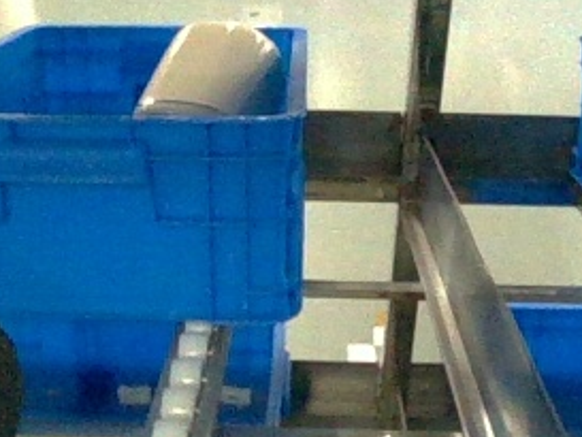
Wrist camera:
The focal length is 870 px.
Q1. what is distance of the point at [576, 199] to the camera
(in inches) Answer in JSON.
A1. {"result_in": 38.9}

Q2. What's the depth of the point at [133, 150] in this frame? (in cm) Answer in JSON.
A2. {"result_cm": 59.4}

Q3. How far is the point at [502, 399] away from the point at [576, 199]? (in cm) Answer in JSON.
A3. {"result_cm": 47.2}

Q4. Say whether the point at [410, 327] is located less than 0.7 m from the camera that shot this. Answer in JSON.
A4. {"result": false}

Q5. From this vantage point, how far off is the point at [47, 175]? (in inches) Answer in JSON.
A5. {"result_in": 23.7}

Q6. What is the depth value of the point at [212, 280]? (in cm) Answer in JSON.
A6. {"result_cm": 63.7}

